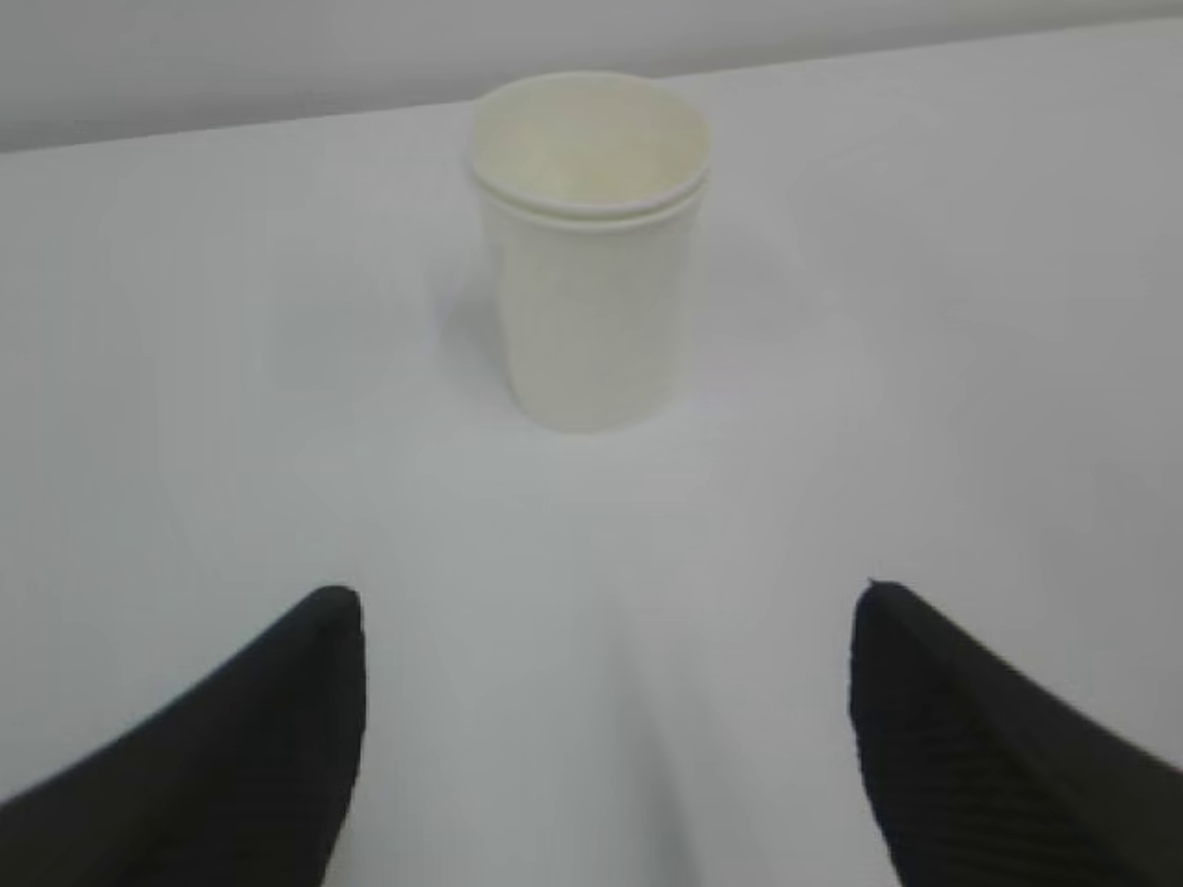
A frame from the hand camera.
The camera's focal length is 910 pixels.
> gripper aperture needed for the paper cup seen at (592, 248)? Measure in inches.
2.1 in
